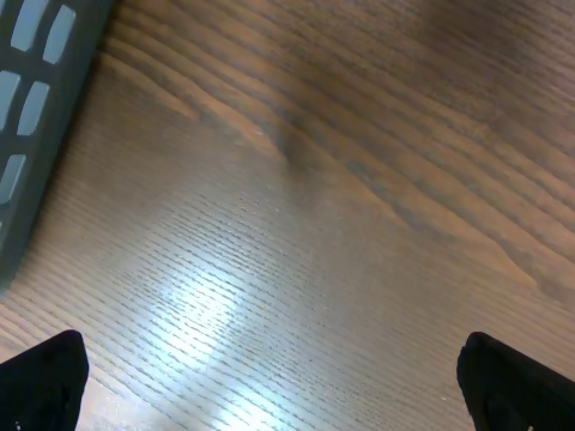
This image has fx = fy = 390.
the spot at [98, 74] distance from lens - 22.8 cm
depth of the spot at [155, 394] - 24.7 cm
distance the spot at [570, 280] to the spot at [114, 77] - 29.2 cm
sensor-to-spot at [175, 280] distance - 23.8 cm
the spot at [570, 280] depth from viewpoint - 22.8 cm
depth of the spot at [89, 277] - 24.1 cm
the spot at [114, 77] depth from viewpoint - 22.7 cm
